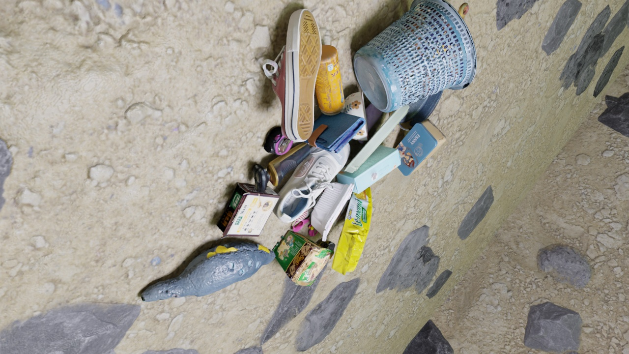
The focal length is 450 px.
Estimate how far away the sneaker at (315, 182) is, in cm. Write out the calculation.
Edge pixels: (348, 144), (287, 223)
Actual size across the line of sight ~ 22.9 cm
Size in pixels = sqrt((348 - 287)**2 + (223 - 144)**2) = 100 px
Depth = focal length * actual size / size in pixels = 450 * 22.9 / 100 = 103.0 cm
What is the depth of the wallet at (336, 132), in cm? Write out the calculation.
Edge pixels: (314, 125), (363, 125)
Actual size across the line of sight ~ 10.8 cm
Size in pixels = 363 - 314 = 49 px
Depth = focal length * actual size / size in pixels = 450 * 10.8 / 49 = 99.2 cm
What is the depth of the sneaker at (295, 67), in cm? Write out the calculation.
Edge pixels: (303, 9), (289, 139)
Actual size across the line of sight ~ 24.6 cm
Size in pixels = sqrt((303 - 289)**2 + (139 - 9)**2) = 131 px
Depth = focal length * actual size / size in pixels = 450 * 24.6 / 131 = 84.5 cm
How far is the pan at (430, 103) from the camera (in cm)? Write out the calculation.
Edge pixels: (468, 6), (404, 130)
Actual size across the line of sight ~ 36.6 cm
Size in pixels = sqrt((468 - 404)**2 + (130 - 6)**2) = 140 px
Depth = focal length * actual size / size in pixels = 450 * 36.6 / 140 = 117.6 cm
